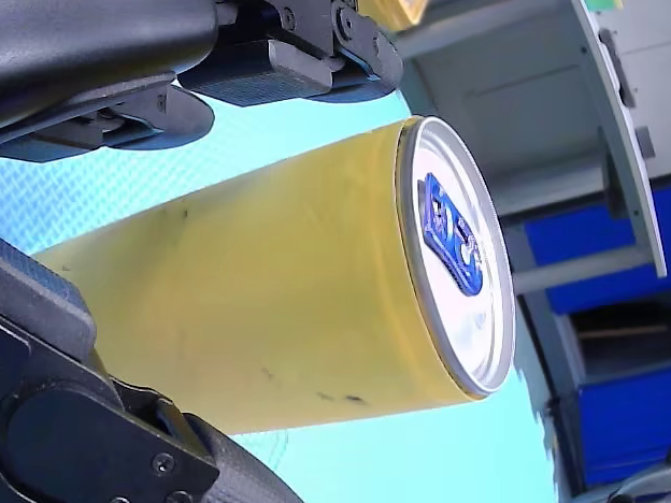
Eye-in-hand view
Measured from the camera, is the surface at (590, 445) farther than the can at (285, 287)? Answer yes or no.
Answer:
yes
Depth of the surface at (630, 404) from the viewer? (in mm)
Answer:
2985 millimeters
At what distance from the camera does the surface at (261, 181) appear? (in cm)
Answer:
13.8 centimeters
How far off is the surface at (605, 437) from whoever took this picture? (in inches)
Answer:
119.0 inches
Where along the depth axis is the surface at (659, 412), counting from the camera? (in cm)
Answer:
292.4 centimeters
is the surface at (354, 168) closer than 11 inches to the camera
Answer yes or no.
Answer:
yes
